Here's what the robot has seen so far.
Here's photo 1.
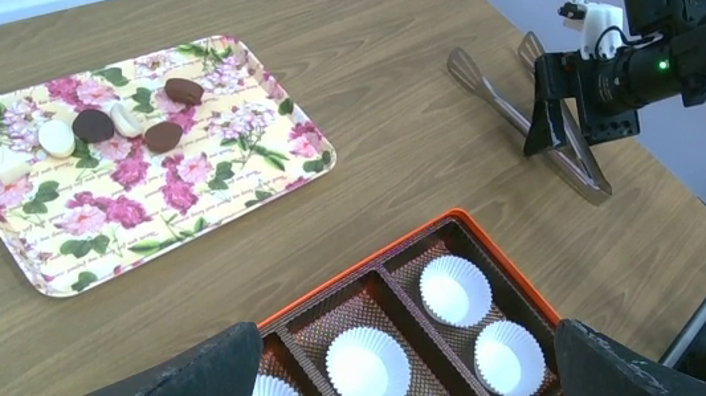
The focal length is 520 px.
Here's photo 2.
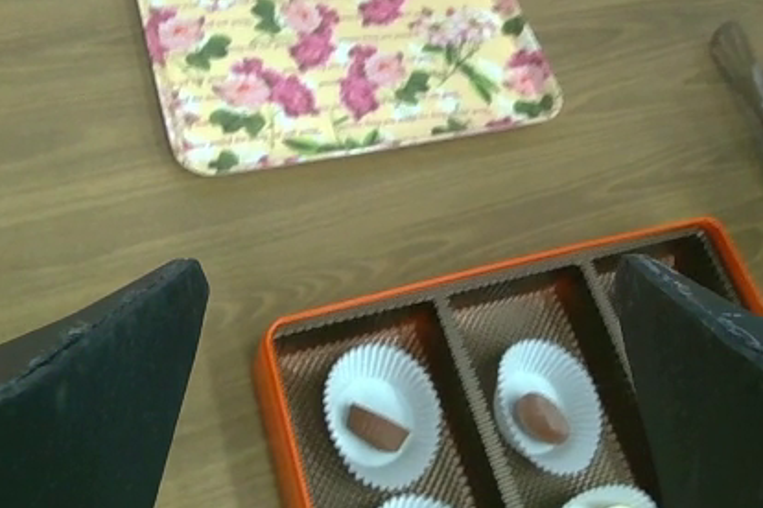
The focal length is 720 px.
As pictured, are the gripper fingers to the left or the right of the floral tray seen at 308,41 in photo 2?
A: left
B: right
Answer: B
